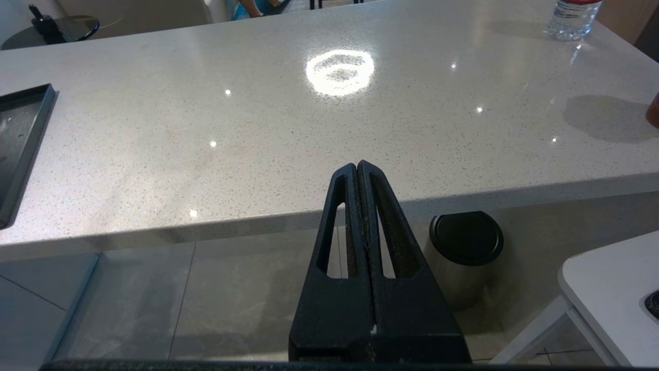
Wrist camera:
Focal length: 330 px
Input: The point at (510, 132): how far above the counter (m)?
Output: Around 0.000 m.
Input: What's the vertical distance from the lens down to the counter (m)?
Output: Around 0.306 m.
